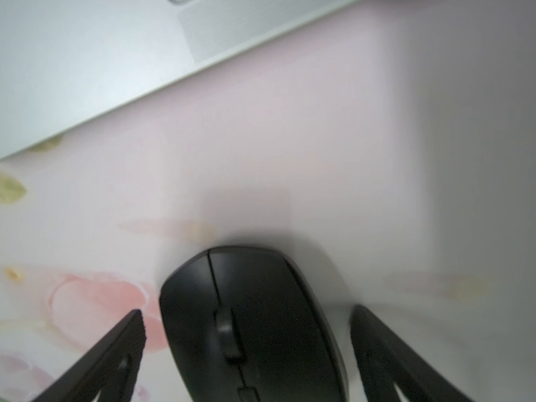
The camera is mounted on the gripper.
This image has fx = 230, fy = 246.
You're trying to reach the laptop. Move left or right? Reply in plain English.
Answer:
Aligning the TCP with the laptop requires a shift to the left.
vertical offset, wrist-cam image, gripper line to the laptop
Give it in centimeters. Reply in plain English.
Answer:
The up/down move of the end effector in its own frame that lines it up with the laptop is 8.9 cm up.
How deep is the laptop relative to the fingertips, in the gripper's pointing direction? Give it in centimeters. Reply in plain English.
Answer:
The fingertips would come level with the laptop after a forward move of 1.0 cm.
